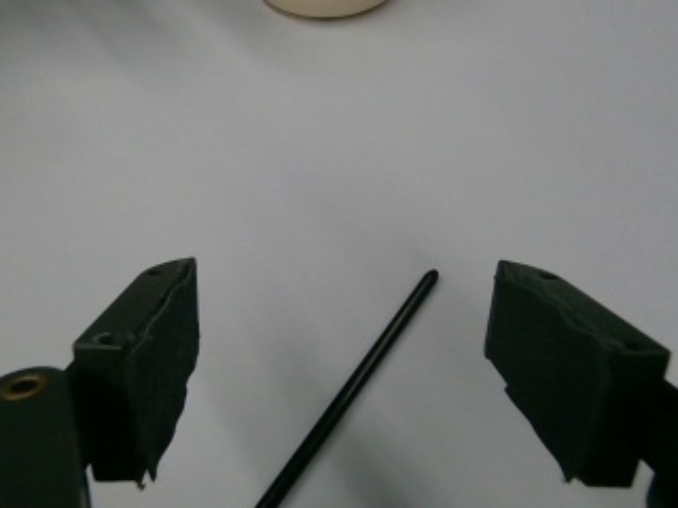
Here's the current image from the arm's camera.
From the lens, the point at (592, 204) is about 8.3 inches away.
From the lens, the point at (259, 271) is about 7.5 inches away.
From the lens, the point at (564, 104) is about 9.7 inches away.
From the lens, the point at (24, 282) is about 7.3 inches away.
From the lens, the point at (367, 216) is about 8.1 inches away.
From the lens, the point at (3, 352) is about 6.6 inches away.
